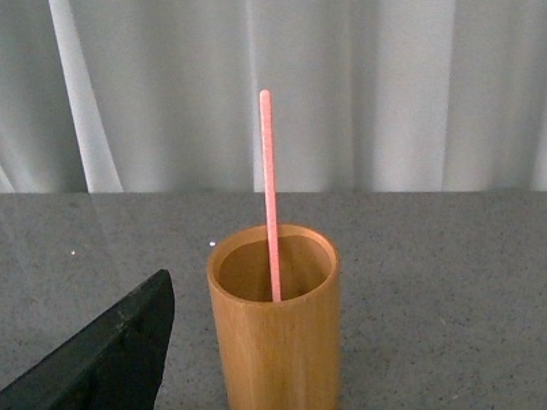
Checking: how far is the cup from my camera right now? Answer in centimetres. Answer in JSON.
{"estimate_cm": 32.2}
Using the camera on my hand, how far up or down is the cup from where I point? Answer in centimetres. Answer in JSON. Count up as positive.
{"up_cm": -18.6}
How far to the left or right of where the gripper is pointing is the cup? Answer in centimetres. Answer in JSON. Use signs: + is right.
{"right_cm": -4.6}
